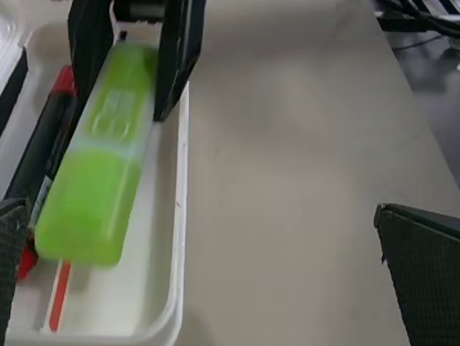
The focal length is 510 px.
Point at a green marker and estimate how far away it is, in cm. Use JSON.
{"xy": [81, 228], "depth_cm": 15.3}
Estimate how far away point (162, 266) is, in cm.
17.8
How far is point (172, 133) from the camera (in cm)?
22.6
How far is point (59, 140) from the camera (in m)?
0.206
